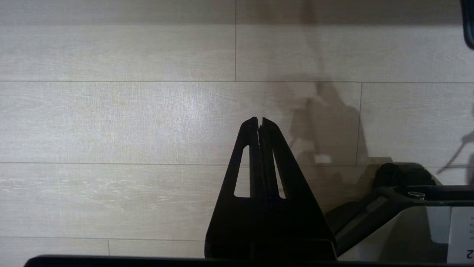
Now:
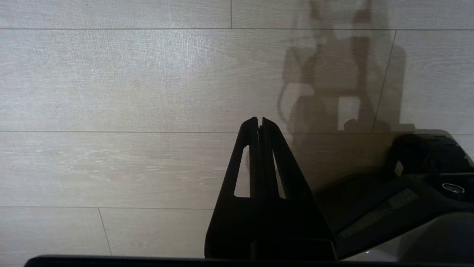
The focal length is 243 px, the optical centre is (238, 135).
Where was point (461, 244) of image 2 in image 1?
[428, 238]
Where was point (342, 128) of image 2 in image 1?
[330, 160]
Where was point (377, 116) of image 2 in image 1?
[358, 150]
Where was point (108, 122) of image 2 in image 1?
[130, 155]
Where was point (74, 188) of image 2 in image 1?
[89, 218]
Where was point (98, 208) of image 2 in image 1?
[108, 239]
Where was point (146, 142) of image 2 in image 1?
[160, 173]
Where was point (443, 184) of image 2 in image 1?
[409, 192]
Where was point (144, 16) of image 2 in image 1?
[170, 72]
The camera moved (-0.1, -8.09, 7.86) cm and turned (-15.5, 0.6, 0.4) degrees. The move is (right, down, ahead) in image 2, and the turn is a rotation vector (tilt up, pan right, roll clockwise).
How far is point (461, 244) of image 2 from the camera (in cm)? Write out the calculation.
Match in image 1: (428, 238)
Lens distortion: small
Without the rotation = (428, 238) rotated by (15.5, -0.6, -0.4) degrees = (411, 165)
Parallax in y = 165 - 244 = -79 px
Pixels from centre = 165 - 135 = 30 px
Depth = (focal length * move down - pixels from centre * move ahead) / parallax = (243 * (-8.09) - 30 * 7.86) / (-79) = (-1965.87 - 235.8) / (-79) = -2201.67 / (-79) = 27.9 cm
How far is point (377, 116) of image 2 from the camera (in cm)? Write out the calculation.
Match in image 1: (358, 150)
Lens distortion: small
Without the rotation = (358, 150) rotated by (15.5, -0.6, -0.4) degrees = (357, 83)
Parallax in y = 83 - 116 = -33 px
Pixels from centre = 83 - 135 = -52 px
Depth = (focal length * move down - pixels from centre * move ahead) / parallax = (243 * (-8.09) - (-52) * 7.86) / (-33) = (-1965.87 - (-408.72)) / (-33) = -1557.15 / (-33) = 47.2 cm
